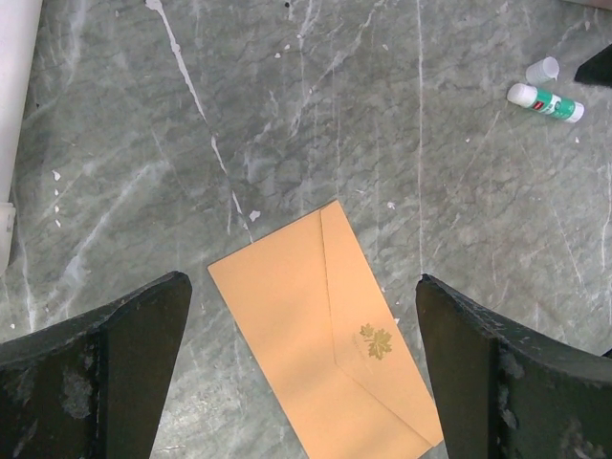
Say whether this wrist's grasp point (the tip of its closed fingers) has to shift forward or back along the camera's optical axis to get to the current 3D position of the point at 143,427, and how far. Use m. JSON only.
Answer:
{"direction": "back", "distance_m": 0.037}

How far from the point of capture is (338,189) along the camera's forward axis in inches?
12.73

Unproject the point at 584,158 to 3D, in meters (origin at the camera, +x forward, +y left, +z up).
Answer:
(0.406, -0.282, 0.072)

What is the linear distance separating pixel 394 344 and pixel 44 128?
0.958 ft

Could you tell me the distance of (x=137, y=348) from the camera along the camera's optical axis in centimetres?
10.7

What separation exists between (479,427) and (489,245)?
0.30 metres

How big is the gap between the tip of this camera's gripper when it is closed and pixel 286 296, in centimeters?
16.1

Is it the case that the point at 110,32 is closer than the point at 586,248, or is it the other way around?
the point at 110,32

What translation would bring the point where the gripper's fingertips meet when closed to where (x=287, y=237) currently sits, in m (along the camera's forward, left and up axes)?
(0.159, 0.012, 0.012)

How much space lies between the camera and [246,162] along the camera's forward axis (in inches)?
11.89

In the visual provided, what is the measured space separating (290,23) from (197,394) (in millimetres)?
281

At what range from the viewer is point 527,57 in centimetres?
38.7

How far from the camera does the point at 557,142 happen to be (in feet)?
1.30

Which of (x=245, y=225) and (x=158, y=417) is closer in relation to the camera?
(x=158, y=417)

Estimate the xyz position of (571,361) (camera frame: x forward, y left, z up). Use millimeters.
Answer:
(71, -47, -23)

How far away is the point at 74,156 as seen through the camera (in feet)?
0.88

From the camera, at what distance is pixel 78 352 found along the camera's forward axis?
3.24 inches

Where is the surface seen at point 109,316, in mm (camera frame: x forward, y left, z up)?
(100, 47, -21)

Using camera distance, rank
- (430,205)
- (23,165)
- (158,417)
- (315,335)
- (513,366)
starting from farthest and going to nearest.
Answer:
1. (430,205)
2. (315,335)
3. (23,165)
4. (158,417)
5. (513,366)

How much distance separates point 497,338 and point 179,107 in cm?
26.4

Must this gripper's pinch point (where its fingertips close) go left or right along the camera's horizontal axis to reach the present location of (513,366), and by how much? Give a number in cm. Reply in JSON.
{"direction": "right", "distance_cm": 4.0}

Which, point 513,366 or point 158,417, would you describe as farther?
point 158,417

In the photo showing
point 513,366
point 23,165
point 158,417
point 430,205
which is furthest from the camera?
point 430,205

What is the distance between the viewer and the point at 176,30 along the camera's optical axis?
0.953 feet

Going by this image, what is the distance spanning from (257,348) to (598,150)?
0.39 metres

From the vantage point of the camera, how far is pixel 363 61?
334 millimetres

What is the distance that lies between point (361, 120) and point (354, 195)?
0.202ft
